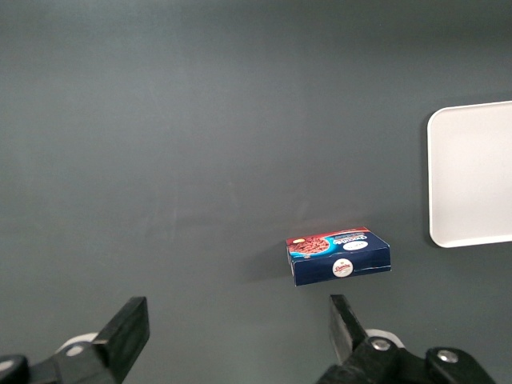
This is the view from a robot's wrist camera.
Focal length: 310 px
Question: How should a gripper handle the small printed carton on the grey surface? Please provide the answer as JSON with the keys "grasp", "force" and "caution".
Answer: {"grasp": "Close the fingers on two opposite sides of the carton", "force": "gentle", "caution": "Avoid squeezing hard, as a carton may be crushed"}

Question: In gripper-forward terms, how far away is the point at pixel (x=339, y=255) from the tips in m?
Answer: 0.309 metres

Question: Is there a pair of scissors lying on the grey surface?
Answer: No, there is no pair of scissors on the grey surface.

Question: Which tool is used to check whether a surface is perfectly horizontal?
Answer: A spirit level

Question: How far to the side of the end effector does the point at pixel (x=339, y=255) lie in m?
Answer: 0.141 metres right

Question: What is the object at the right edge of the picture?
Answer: It is a white, shallow, tray-like object with rounded corners.

